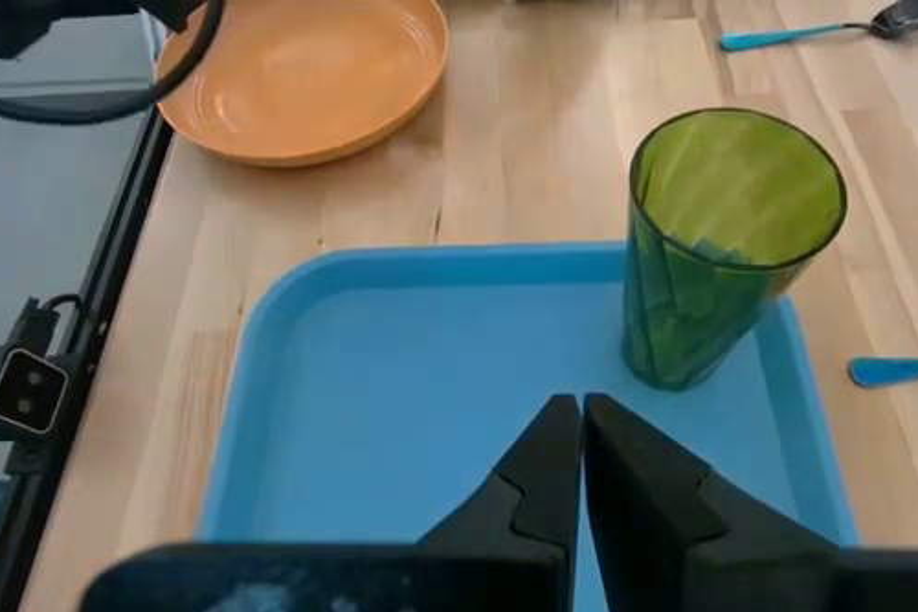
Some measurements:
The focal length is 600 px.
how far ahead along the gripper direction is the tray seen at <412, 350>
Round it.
~0.27 metres
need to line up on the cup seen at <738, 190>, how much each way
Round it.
right: 0.10 metres; up: 0.02 metres
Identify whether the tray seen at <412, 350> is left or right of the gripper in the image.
left
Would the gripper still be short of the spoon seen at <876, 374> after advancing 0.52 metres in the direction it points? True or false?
false
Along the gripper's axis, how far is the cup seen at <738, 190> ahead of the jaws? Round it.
~0.21 metres
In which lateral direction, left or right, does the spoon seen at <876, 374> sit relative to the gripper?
right
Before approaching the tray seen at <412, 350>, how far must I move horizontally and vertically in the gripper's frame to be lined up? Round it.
left: 0.08 metres; down: 0.10 metres
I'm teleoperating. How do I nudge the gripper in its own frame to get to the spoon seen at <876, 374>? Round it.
right: 0.22 metres; down: 0.10 metres; forward: 0.25 metres
